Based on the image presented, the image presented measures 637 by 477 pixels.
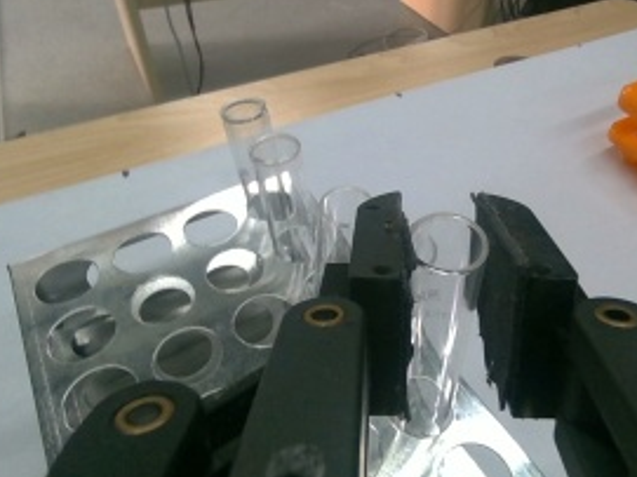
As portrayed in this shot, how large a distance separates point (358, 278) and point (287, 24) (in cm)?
219.1

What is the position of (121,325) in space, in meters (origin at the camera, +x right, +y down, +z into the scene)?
(-0.057, 0.025, 0.159)

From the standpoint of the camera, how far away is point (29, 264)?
18.0 centimetres

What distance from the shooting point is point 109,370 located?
14.9cm

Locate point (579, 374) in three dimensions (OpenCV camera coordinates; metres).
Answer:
(0.038, 0.020, 0.070)

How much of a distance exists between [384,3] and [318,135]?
2.132 meters

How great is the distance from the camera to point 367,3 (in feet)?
7.316

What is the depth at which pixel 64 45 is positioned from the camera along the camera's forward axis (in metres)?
2.049

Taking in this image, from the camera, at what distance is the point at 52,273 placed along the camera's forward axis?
6.91 inches

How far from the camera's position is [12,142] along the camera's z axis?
39.4cm

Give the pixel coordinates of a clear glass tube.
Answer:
[443, 301]

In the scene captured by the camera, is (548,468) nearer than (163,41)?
Yes

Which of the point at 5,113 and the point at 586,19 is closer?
the point at 586,19

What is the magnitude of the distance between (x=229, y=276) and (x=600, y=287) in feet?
0.628

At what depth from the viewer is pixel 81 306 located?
0.165 m

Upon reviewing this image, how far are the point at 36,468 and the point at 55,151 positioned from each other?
24.5 centimetres

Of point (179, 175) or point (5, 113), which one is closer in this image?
point (179, 175)

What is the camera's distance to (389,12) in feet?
7.077
